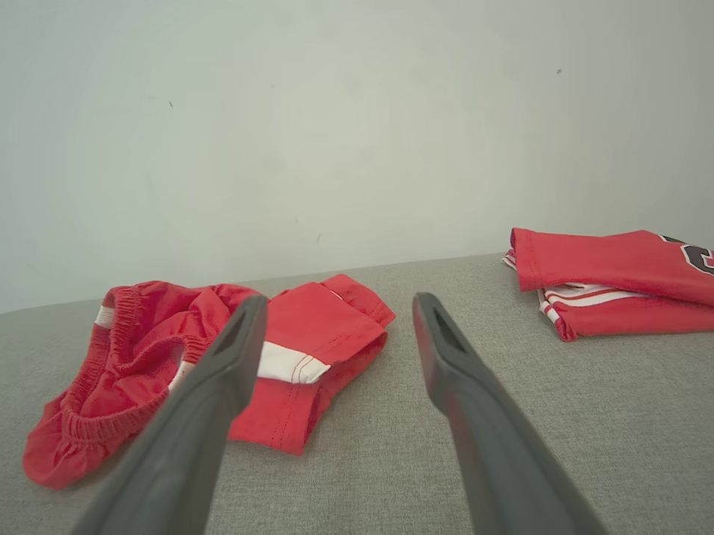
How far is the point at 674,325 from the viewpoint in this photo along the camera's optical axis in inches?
10.72

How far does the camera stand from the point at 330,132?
0.588 m

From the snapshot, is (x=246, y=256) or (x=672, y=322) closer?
(x=672, y=322)

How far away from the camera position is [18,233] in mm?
669

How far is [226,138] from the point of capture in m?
0.598

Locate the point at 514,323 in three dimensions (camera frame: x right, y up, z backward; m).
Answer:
(0.134, -0.048, -0.308)

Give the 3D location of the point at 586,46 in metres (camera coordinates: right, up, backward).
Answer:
(0.320, 0.309, -0.523)

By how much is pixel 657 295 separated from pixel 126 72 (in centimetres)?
73.6

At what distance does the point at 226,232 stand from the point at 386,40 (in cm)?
39.5

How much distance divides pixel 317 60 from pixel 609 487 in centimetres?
59.0

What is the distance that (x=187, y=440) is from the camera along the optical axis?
0.060 meters

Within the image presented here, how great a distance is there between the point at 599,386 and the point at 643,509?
0.083m

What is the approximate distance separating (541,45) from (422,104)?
177mm

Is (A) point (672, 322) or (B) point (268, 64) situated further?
(B) point (268, 64)

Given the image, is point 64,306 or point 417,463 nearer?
point 417,463

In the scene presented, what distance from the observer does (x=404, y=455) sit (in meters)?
0.205

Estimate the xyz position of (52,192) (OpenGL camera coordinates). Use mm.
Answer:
(-540, 135, -639)

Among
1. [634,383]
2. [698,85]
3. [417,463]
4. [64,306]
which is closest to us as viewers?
[417,463]

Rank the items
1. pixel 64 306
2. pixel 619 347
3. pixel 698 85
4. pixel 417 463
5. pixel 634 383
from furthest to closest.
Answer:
1. pixel 698 85
2. pixel 64 306
3. pixel 619 347
4. pixel 634 383
5. pixel 417 463

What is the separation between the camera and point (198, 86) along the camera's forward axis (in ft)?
1.875

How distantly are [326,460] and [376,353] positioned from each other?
3.66 inches

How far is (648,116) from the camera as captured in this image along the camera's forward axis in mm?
548

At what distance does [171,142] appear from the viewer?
60.3 cm
